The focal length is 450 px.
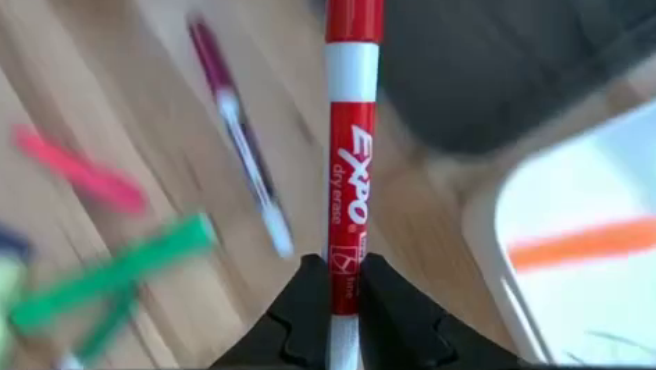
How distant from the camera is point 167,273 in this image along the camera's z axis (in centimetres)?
24.4

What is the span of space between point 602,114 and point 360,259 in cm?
20.3

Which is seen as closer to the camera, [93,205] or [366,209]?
[366,209]

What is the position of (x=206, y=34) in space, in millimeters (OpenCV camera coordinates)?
(-67, -83, 245)

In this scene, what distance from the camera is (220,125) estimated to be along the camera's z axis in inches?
9.72

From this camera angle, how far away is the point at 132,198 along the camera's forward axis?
9.68 inches

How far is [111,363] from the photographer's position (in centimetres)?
24.3

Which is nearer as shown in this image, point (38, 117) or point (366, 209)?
point (366, 209)

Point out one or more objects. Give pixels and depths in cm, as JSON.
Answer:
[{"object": "orange marker", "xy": [587, 242], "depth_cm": 23.3}, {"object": "red marker", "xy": [352, 153], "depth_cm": 8.8}]

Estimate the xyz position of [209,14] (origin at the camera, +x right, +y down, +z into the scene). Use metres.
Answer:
(-0.067, -0.095, 0.250)

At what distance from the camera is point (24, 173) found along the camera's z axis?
0.818 ft

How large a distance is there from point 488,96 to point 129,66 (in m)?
0.20

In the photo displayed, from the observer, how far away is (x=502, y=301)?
23.0 cm

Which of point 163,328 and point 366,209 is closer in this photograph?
point 366,209

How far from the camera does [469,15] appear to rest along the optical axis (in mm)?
240

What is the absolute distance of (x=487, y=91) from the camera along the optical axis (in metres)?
0.24

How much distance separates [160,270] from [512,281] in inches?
7.15

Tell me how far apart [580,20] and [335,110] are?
0.21m
